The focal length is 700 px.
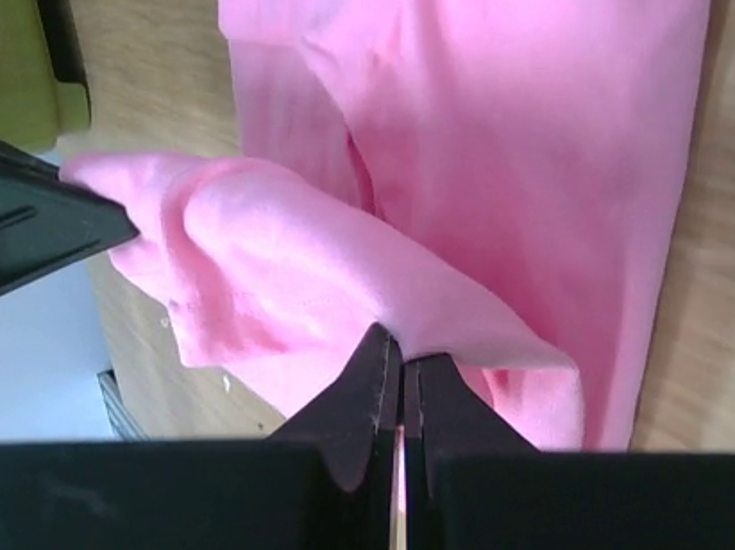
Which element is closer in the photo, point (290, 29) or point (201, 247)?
point (201, 247)

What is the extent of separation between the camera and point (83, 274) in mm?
855

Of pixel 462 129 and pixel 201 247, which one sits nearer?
pixel 462 129

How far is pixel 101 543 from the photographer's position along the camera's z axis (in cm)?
3.3

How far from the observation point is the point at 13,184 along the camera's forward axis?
26.5 centimetres

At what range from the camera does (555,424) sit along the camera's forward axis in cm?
17.3

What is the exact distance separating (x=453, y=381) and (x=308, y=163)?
0.188m

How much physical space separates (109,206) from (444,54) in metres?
0.143

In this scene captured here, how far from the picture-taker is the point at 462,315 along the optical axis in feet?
0.471

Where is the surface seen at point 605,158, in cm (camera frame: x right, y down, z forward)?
(5.8, -2.8, 16.6)

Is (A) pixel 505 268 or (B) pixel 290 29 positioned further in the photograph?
(B) pixel 290 29

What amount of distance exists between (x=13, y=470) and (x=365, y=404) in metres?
0.064

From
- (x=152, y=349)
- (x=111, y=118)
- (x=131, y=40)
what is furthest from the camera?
(x=152, y=349)

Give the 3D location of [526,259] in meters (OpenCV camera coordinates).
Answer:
(0.045, -0.004, 0.194)

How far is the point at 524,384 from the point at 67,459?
5.57 inches

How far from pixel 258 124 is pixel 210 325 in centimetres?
11.2

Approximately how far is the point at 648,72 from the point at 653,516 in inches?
5.49

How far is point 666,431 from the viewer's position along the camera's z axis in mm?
186

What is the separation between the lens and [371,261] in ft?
0.512

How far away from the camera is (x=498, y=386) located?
0.551ft

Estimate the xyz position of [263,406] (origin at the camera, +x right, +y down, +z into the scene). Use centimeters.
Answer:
(-6.4, 8.2, 44.6)

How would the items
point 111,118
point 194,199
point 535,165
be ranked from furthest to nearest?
point 111,118 → point 194,199 → point 535,165

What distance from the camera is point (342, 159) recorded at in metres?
0.259
